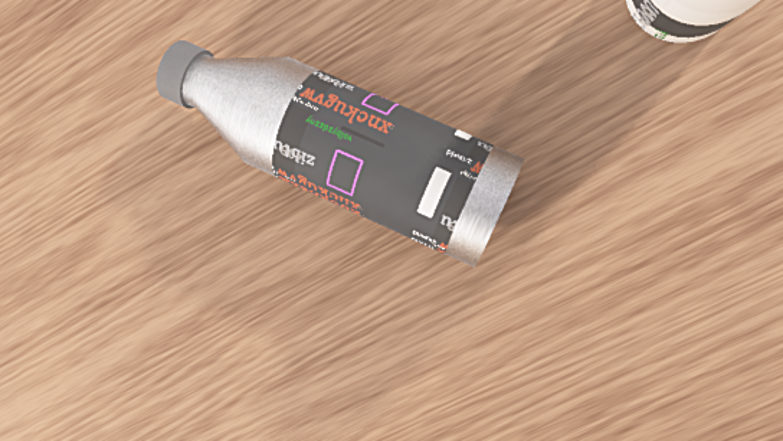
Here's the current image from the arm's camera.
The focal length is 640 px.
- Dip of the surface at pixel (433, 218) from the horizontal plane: 27°
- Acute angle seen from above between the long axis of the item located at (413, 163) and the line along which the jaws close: 22°
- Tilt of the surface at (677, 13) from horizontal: 90°
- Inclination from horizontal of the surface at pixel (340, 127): 16°
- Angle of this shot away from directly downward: 11°
